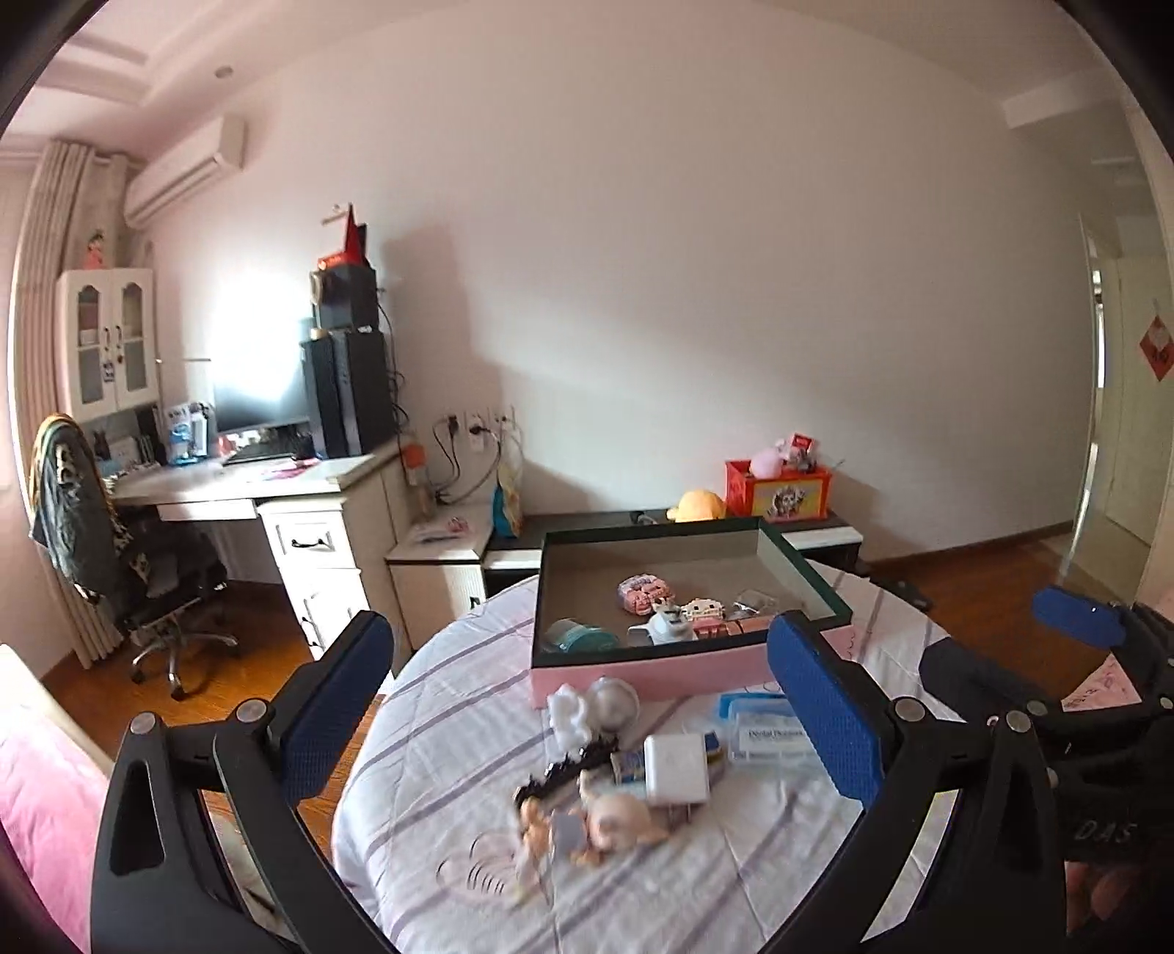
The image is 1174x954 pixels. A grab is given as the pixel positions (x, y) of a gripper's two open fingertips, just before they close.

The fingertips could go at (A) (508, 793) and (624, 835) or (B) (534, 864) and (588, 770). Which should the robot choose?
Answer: B

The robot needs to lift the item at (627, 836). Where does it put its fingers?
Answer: [[551, 795], [633, 878]]

